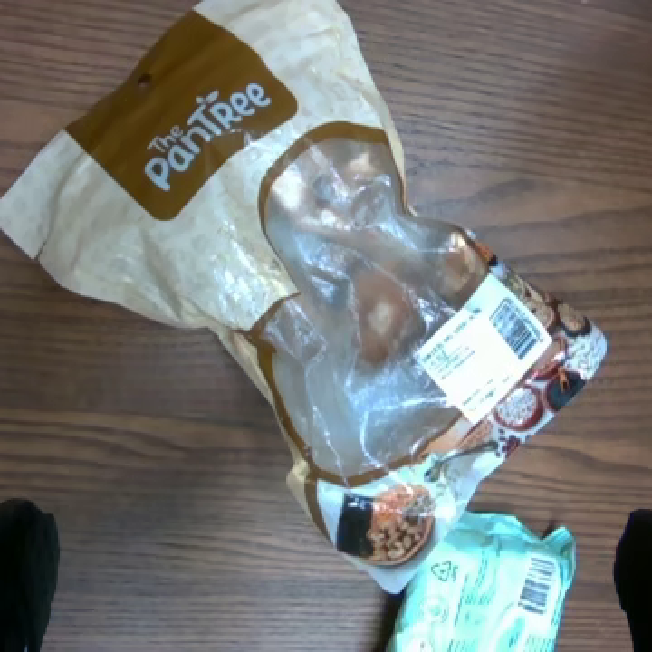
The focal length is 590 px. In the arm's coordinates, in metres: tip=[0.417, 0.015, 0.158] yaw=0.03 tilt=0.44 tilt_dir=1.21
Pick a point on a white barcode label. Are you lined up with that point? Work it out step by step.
White barcode label: at (488, 345)
Going straight down, the gripper lands at: (267, 399)
Gap right in the image ≈ 0.086 m
Gap up in the image ≈ 0.021 m
Image right, in the arm's axes = (cos(yaw), sin(yaw)) = (cos(0.03), sin(0.03)) = (1.000, 0.030)
Image up, in the arm's axes = (-sin(yaw), cos(yaw)) = (-0.030, 1.000)
Move = gap right × image right + gap up × image up = 0.086 × (1.000, 0.030) + 0.021 × (-0.030, 1.000) = (0.085, 0.024) m
Target = tip + move = (0.417, 0.015) + (0.085, 0.024) = (0.502, 0.039) m
Distance to move = √(0.085² + 0.024²) = 0.088 m
Lined up (within 0.02 m)? 0.088 ≥ 0.02, so no
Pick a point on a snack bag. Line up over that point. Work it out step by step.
Snack bag: at (207, 207)
Going straight down, the gripper lands at: (267, 399)
Gap right in the image ≈ -0.022 m
Gap up in the image ≈ 0.069 m
Image right, in the arm's axes = (cos(yaw), sin(yaw)) = (cos(0.03), sin(0.03)) = (1.000, 0.030)
Image up, in the arm's axes = (-sin(yaw), cos(yaw)) = (-0.030, 1.000)
Move = gap right × image right + gap up × image up = -0.022 × (1.000, 0.030) + 0.069 × (-0.030, 1.000) = (-0.024, 0.068) m
Target = tip + move = (0.417, 0.015) + (-0.024, 0.068) = (0.393, 0.083) m
Distance to move = √((-0.024)² + 0.068²) = 0.072 m
Lined up before the move (within 0.02 m)? 0.072 ≥ 0.02, so no
